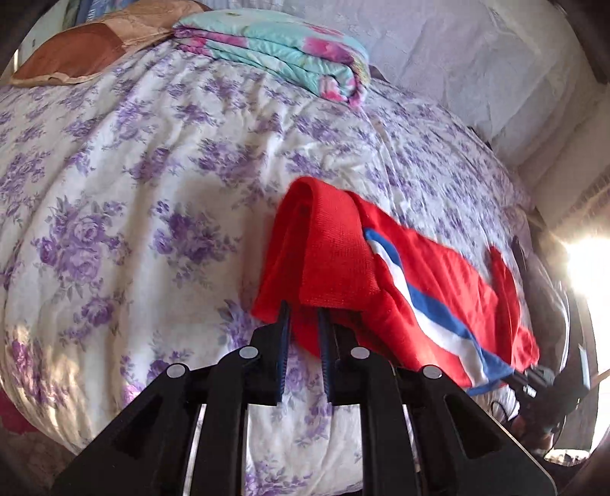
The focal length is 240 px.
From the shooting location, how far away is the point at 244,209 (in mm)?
174

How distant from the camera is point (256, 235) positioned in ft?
0.544

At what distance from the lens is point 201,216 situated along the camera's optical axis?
0.156 metres

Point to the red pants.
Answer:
(412, 282)

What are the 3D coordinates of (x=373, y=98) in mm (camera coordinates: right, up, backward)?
(209, 453, -570)

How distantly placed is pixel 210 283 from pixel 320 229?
73 mm

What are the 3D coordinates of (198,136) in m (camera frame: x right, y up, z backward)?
(-0.105, 0.113, -0.198)

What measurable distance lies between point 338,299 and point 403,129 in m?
0.648

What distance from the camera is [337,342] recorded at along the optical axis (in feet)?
0.294

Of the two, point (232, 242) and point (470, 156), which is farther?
point (470, 156)

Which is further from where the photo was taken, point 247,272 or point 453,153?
point 453,153

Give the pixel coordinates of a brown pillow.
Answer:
(73, 57)

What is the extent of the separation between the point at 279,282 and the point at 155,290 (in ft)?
0.240

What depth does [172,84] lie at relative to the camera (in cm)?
22.6

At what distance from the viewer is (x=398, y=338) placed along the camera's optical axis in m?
0.112

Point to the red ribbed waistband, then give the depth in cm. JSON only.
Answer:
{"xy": [328, 252], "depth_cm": 11.5}

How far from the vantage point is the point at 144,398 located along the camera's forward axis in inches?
2.07

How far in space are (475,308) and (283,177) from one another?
0.296 metres

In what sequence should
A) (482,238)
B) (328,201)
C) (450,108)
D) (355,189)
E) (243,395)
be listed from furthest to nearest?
1. (450,108)
2. (482,238)
3. (355,189)
4. (328,201)
5. (243,395)

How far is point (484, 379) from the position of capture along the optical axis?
178 mm
